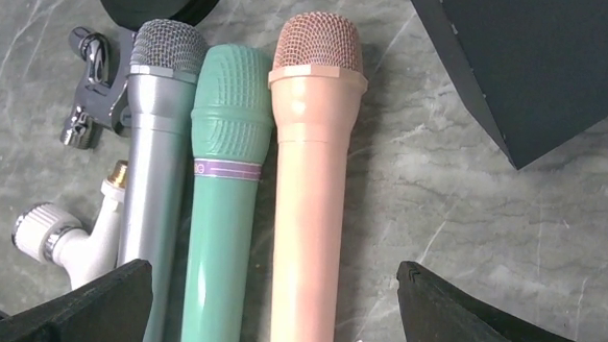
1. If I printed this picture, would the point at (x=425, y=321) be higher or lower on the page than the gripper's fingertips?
lower
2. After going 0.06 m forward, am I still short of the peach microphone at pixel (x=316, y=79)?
yep
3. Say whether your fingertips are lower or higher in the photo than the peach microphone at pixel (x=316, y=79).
lower
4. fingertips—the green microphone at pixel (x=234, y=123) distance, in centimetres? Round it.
11 cm
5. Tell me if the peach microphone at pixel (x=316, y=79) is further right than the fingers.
yep
